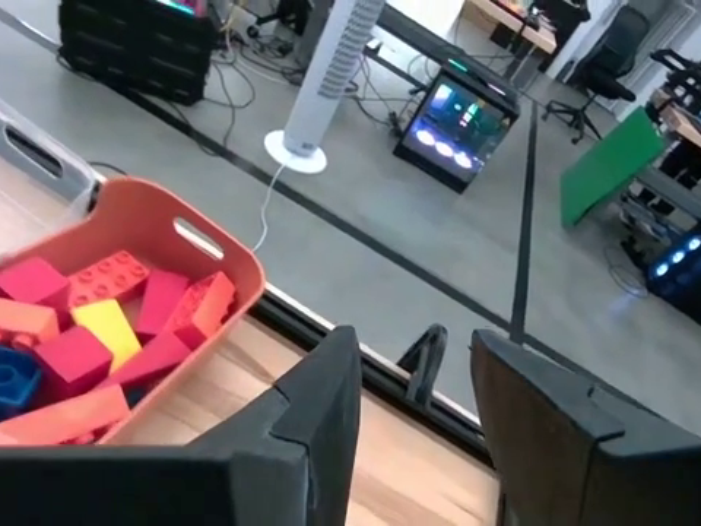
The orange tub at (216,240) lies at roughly 0.37 metres from the camera.
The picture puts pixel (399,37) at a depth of 2.67 metres.
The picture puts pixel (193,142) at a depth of 2.13 metres.
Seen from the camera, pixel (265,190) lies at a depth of 2.11 metres.
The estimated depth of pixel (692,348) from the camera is 2.93 metres.
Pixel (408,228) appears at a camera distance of 2.40 metres.
